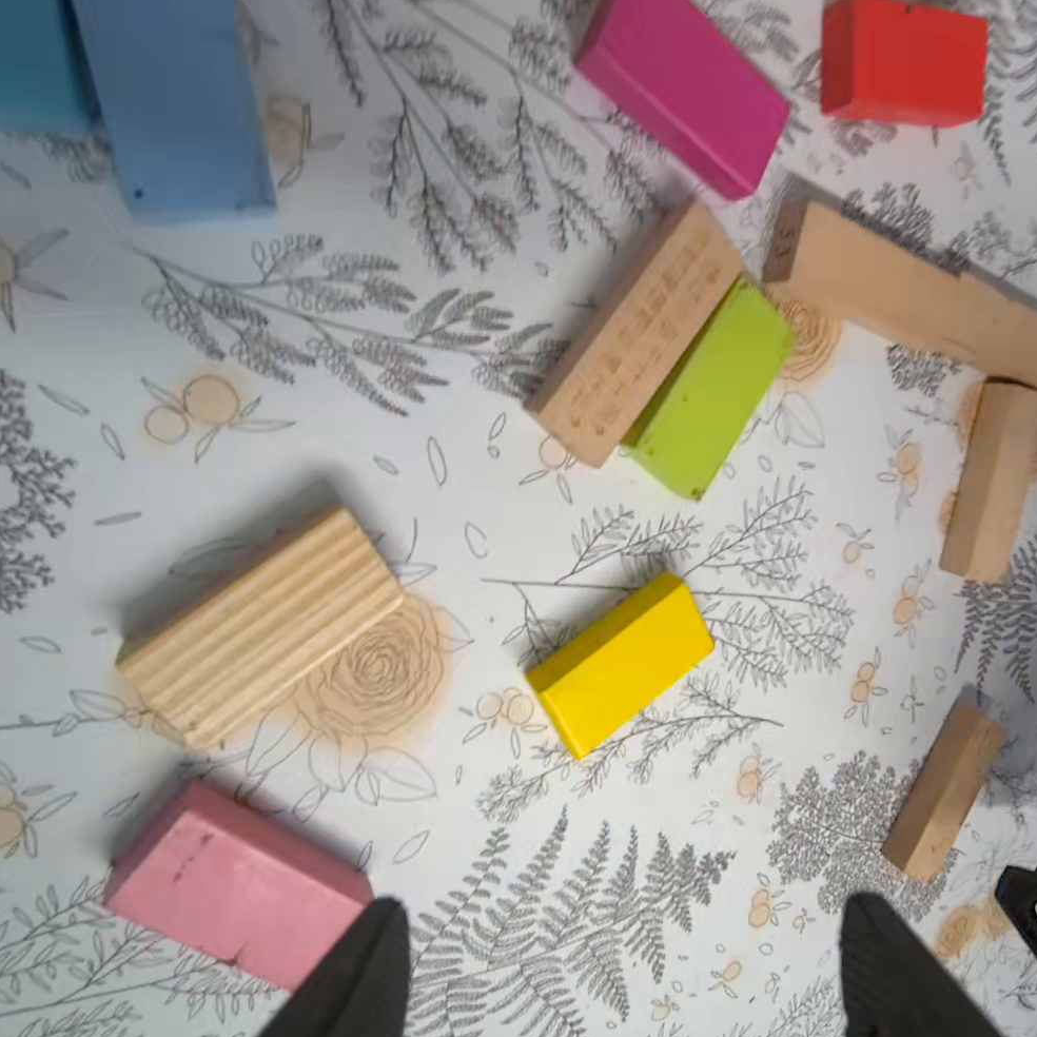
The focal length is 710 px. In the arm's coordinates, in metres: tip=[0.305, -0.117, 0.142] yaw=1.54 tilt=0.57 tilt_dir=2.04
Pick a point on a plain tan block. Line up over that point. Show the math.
Plain tan block: at (634, 333)
Spot straight below the gripper: (401, 628)
Error right in the image ≈ 0.067 m
Error up in the image ≈ 0.077 m
Image right, in the arm's axes = (cos(yaw), sin(yaw)) = (cos(1.54), sin(1.54)) = (0.031, 1.000)
Image up, in the arm's axes = (-sin(yaw), cos(yaw)) = (-1.000, 0.031)
Move = error right × image right + error up × image up = 0.067 × (0.031, 1.000) + 0.077 × (-1.000, 0.031) = (-0.075, 0.069) m
New position = tip + move = (0.305, -0.117) + (-0.075, 0.069) = (0.230, -0.048) m
Length of the move = √((-0.075)² + 0.069²) = 0.102 m
Lined up before moving (within 0.02 m)? 0.102 ≥ 0.02, so no
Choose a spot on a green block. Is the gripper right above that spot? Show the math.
Green block: at (710, 389)
Spot straight below the gripper: (401, 628)
Error right in the image ≈ 0.092 m
Error up in the image ≈ 0.062 m
Image right, in the arm's axes = (cos(yaw), sin(yaw)) = (cos(1.54), sin(1.54)) = (0.031, 1.000)
Image up, in the arm's axes = (-sin(yaw), cos(yaw)) = (-1.000, 0.031)
Move = error right × image right + error up × image up = 0.092 × (0.031, 1.000) + 0.062 × (-1.000, 0.031) = (-0.059, 0.094) m
New position = tip + move = (0.305, -0.117) + (-0.059, 0.094) = (0.246, -0.023) m
Length of the move = √((-0.059)² + 0.094²) = 0.111 m
Lined up (within 0.02 m)? 0.111 ≥ 0.02, so no
